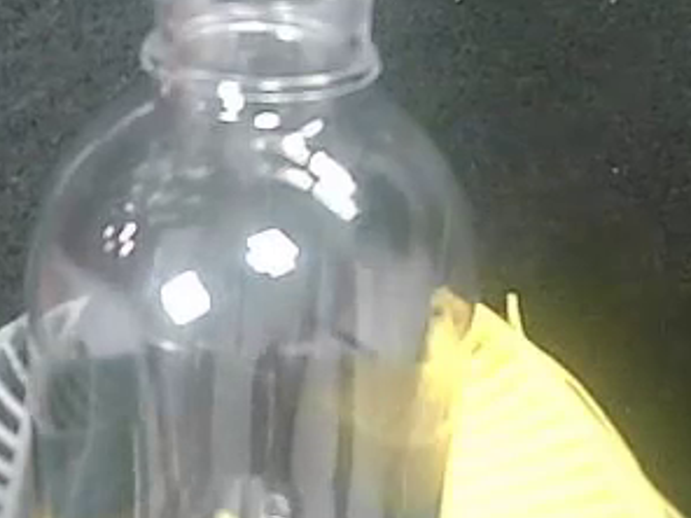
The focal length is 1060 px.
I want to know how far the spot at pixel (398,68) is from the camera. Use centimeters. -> The depth is 17.2 cm.
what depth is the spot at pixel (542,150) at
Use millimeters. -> Somewhere near 173 mm.
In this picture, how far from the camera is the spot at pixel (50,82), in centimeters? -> Its depth is about 17.4 cm.
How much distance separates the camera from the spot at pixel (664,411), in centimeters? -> Roughly 18.2 cm from the viewpoint.
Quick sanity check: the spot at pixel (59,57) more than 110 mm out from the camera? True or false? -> True.
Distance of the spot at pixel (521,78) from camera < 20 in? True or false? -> True.
